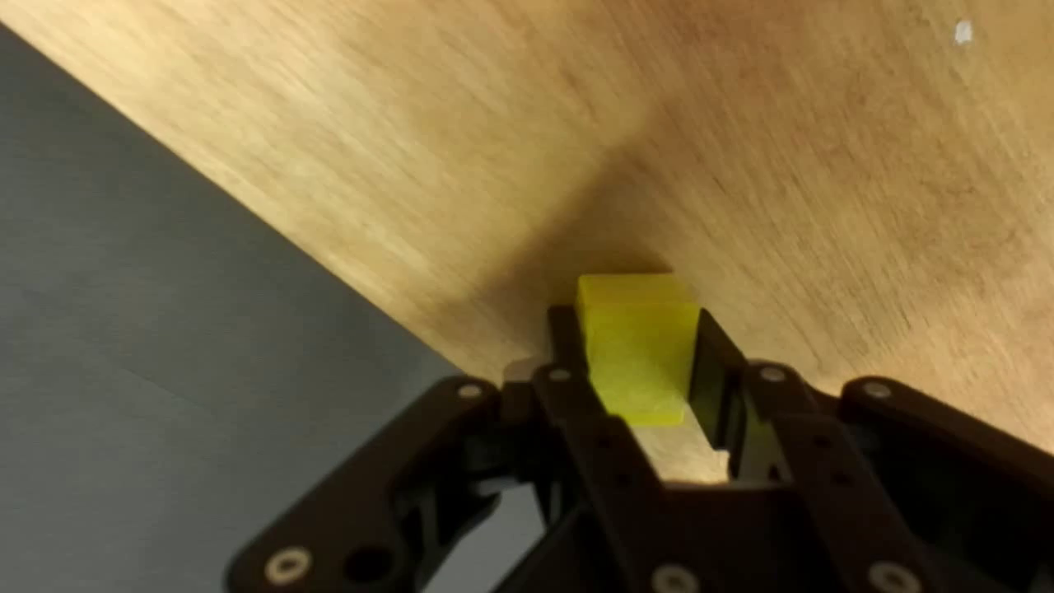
(1) For a 60 millimetres opening, is the yellow block narrow enough?
Solution: yes
(2) What is the longest dimension of the yellow block? [millimetres]
Solution: It's 39 millimetres long.
(3) The yellow block — depth? [millimetres]
Solution: 144 millimetres from the camera.
